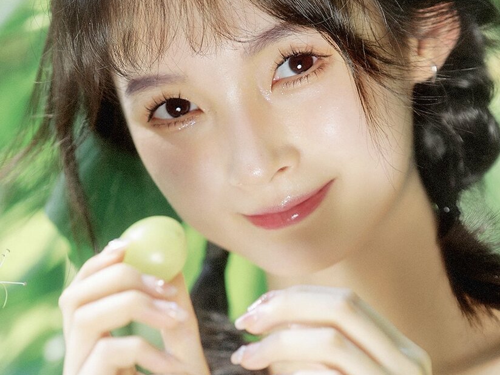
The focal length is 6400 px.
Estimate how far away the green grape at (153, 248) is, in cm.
292.0
